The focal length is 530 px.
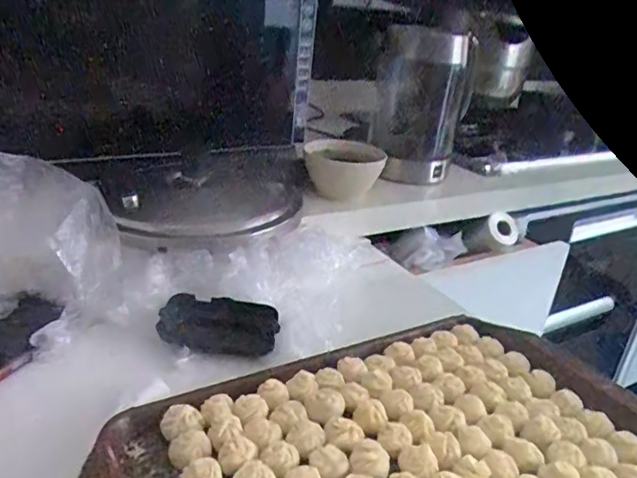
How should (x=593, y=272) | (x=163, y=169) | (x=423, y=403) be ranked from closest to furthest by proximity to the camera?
(x=423, y=403)
(x=163, y=169)
(x=593, y=272)

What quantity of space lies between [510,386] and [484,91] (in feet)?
2.32

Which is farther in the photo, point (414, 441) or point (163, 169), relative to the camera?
point (163, 169)

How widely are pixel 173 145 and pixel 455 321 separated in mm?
439

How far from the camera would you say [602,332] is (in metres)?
1.40

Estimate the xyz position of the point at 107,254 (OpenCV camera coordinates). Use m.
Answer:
(-0.210, 0.015, 0.528)

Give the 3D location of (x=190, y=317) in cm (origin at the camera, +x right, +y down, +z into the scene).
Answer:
(-12.4, 7.6, 51.1)

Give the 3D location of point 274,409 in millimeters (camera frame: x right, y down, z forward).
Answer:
(-34, 134, 417)

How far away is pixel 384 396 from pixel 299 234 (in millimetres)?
235

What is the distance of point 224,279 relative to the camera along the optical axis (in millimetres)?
522

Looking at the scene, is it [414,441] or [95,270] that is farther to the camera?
[95,270]

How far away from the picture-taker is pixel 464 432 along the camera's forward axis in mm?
402

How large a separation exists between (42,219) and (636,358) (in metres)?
1.51

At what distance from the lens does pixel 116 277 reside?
51.5 centimetres

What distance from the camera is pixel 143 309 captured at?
0.50 meters

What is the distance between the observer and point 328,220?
656mm

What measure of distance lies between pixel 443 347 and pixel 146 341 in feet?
0.93

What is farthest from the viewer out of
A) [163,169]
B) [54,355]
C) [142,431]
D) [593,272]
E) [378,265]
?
[593,272]

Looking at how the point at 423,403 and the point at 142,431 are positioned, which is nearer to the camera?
the point at 142,431

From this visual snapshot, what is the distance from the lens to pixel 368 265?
657 mm

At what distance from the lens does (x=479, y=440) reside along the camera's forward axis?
394 millimetres

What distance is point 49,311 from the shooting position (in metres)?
0.51

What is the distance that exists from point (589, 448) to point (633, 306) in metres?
1.16
